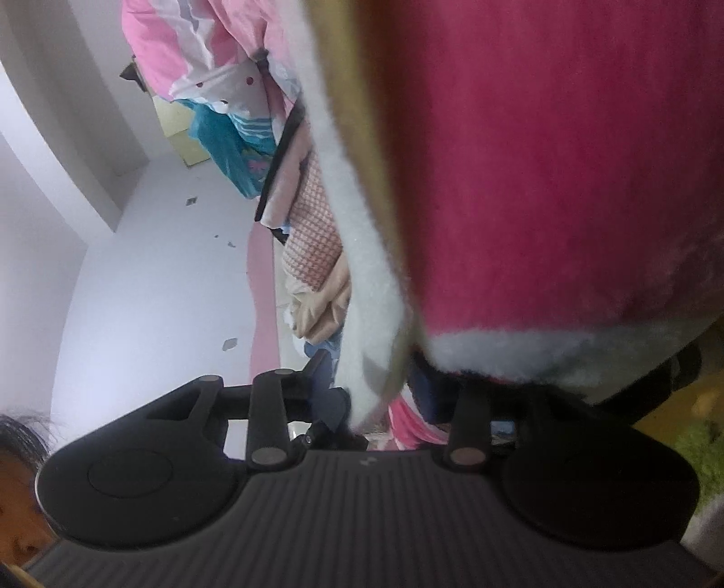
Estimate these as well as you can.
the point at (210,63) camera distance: 585mm
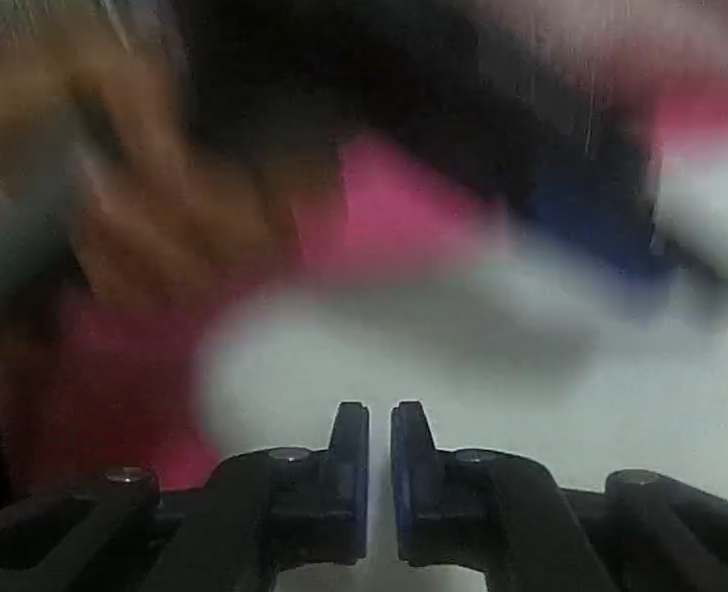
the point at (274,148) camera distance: 188mm
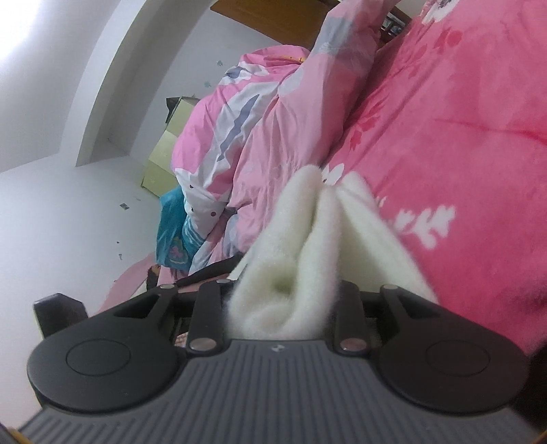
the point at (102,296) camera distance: 1353mm
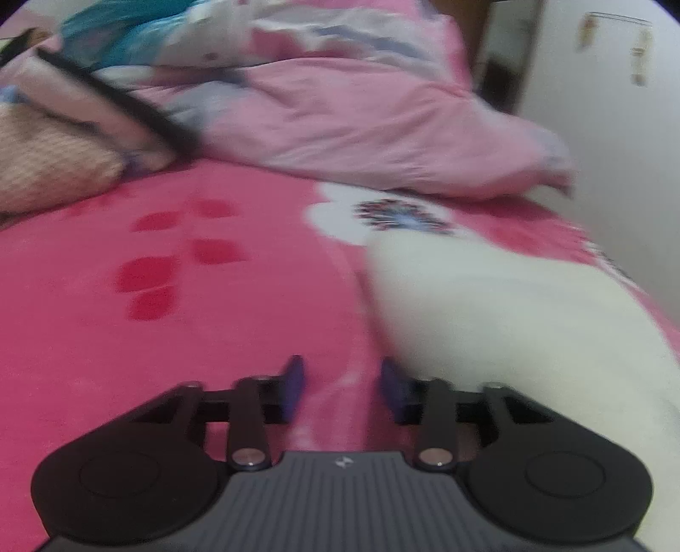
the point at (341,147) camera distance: 437mm
